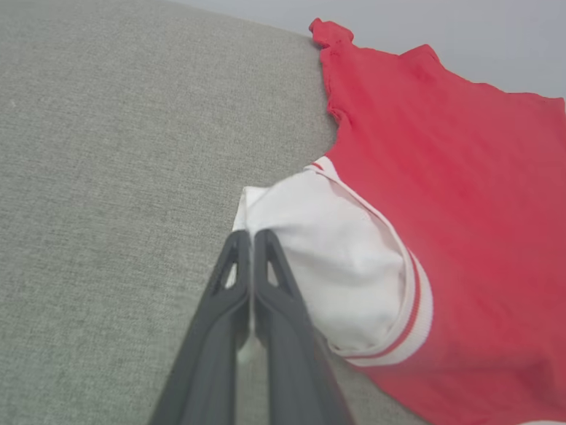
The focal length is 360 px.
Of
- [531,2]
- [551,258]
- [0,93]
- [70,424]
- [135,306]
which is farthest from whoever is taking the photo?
[531,2]

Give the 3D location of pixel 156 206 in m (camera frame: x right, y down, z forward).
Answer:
(-0.074, -0.004, 0.201)

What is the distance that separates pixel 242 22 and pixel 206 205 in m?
0.291

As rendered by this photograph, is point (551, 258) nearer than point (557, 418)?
No

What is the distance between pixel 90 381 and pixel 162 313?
41 millimetres

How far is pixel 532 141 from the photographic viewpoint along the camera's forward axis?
0.376 metres

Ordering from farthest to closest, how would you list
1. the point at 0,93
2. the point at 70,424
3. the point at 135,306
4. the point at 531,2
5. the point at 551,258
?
the point at 531,2, the point at 551,258, the point at 0,93, the point at 135,306, the point at 70,424

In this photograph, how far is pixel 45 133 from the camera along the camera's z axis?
0.697 ft

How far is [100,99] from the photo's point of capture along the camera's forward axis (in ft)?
0.802

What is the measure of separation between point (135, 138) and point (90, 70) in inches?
3.39

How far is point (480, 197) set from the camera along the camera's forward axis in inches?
11.10

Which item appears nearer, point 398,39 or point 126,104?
point 126,104

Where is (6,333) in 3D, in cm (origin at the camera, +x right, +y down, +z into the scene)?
(-12.3, 5.4, 14.8)

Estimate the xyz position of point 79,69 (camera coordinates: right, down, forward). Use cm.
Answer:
(-15.6, -11.0, 26.0)

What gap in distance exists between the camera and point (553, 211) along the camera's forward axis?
0.301m

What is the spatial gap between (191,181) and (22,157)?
10.0 centimetres

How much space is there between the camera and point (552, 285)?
24.7 centimetres

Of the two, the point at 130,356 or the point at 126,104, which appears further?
the point at 126,104

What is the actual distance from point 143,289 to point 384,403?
5.23 inches

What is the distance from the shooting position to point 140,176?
21.1cm

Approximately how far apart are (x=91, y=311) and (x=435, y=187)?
246 mm

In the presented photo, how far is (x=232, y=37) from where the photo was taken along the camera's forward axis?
1.192 feet

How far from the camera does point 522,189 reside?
30.8 cm
